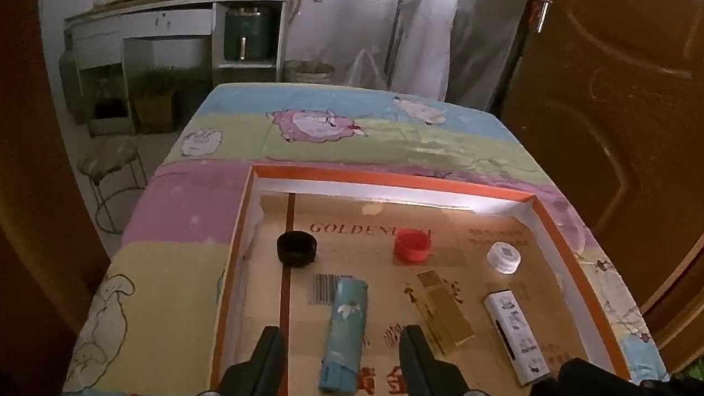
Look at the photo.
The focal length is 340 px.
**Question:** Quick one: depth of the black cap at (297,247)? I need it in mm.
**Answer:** 248 mm

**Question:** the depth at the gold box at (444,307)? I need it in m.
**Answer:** 0.223 m

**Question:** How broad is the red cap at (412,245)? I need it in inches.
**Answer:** 1.2 in

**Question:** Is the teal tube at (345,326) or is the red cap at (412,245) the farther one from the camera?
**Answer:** The red cap

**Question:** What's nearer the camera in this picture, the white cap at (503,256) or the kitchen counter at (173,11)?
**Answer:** The white cap

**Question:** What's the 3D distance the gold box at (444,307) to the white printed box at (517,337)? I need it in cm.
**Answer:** 6.3 cm

